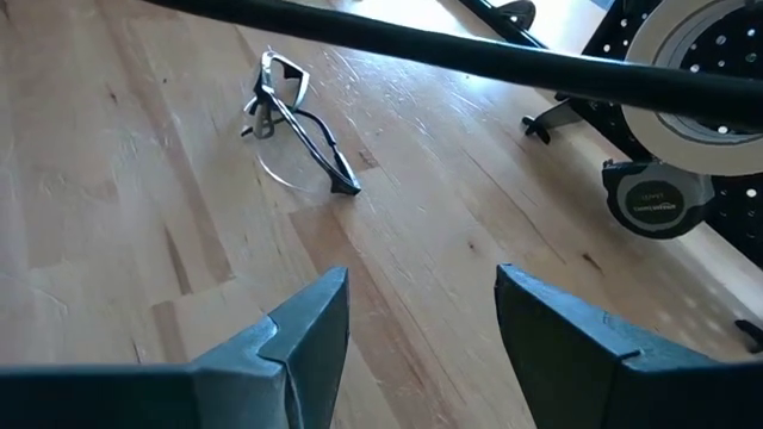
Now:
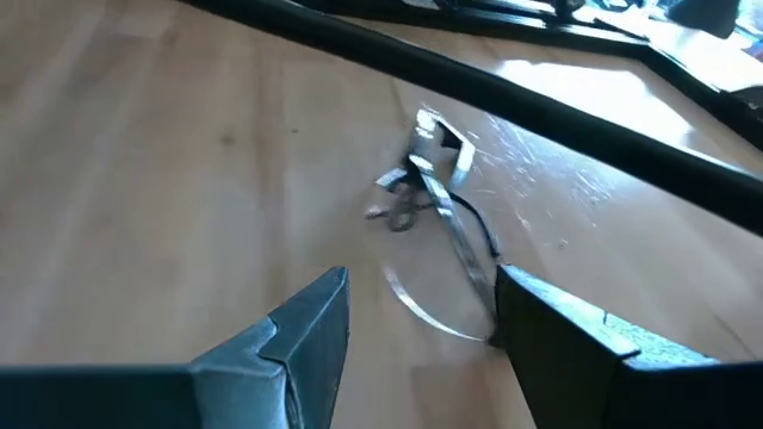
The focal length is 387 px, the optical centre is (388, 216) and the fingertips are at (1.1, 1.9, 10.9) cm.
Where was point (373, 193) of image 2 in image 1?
[242, 118]
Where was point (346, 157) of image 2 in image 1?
[214, 96]
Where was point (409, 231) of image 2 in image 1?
[271, 138]
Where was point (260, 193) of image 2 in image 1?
[156, 132]
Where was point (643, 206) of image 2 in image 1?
[433, 100]
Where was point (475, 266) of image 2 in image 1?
[318, 151]
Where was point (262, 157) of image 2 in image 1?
[147, 106]
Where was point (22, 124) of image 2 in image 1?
out of view
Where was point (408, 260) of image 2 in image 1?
[275, 154]
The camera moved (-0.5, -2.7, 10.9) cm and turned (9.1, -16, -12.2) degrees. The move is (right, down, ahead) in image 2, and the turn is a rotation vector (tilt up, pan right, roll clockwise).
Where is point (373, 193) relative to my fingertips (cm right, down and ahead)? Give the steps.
Same point in image 1: (242, 118)
Lens distortion: small, but the shift is too small to rely on once the turn is undone
Depth ≈ 21.4 cm
Right of the camera = (x − centre x) × depth ÷ focal length = (373 − 388) × 21.4 ÷ 387 = -0.8 cm
Down from the camera = (y − centre y) × depth ÷ focal length = (193 − 216) × 21.4 ÷ 387 = -1.3 cm
From the fingertips = (right, down, depth) − fingertips = (-0.8, -1.3, 21.4) − (1.1, 1.9, 10.9) = (-1.9, -3.2, 10.5) cm
Between the fingers? no
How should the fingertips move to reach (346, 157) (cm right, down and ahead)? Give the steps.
Same point in image 1: (214, 96)
Lens distortion: small, but the shift is too small to rely on once the turn is undone
Depth ≈ 23.2 cm
Right of the camera = (x − centre x) × depth ÷ focal length = (346 − 388) × 23.2 ÷ 387 = -2.5 cm
Down from the camera = (y − centre y) × depth ÷ focal length = (157 − 216) × 23.2 ÷ 387 = -3.5 cm
From the fingertips = (right, down, depth) − fingertips = (-2.5, -3.5, 23.2) − (1.1, 1.9, 10.9) = (-3.6, -5.4, 12.3) cm
Between the fingers? no
